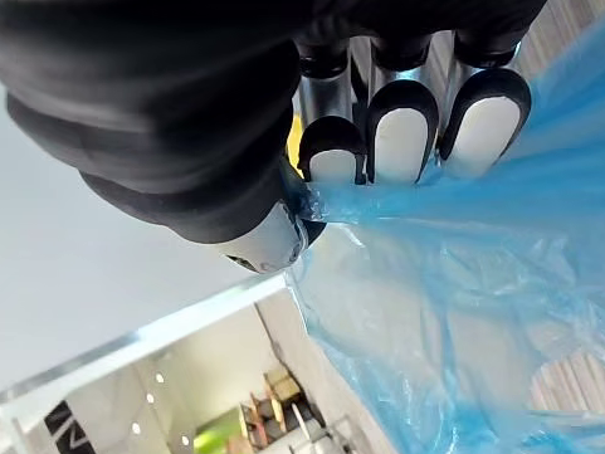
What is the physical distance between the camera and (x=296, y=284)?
162mm

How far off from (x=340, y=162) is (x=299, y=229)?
0.025 metres

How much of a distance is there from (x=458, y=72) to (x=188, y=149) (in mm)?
78

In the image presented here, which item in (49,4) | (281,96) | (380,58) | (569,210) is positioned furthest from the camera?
(569,210)

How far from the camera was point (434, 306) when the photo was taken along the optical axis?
160 mm

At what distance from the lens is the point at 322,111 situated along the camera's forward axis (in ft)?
0.365

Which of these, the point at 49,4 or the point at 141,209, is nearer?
the point at 49,4

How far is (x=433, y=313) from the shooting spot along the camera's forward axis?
0.161m

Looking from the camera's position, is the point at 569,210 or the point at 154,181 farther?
the point at 569,210

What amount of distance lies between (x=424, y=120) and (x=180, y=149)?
0.219 ft

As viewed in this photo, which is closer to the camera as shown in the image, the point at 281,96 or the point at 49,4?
the point at 49,4

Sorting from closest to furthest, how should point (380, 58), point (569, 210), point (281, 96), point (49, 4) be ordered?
point (49, 4) → point (281, 96) → point (380, 58) → point (569, 210)

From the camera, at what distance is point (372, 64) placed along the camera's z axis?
10.0 cm

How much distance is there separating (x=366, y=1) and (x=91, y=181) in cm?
5.5

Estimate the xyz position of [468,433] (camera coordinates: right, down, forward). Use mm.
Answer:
(75, 93, 168)

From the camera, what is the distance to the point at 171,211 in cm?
6.8

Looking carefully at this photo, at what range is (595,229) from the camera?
16.2cm

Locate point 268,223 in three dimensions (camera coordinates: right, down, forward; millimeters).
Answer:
(-8, -1, 92)

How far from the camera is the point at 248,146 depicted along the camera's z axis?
0.063 m

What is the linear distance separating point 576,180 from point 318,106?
128 millimetres

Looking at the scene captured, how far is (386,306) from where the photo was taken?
0.158 meters

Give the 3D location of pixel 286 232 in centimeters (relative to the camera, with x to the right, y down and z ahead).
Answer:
(-0.4, 0.1, 10.5)
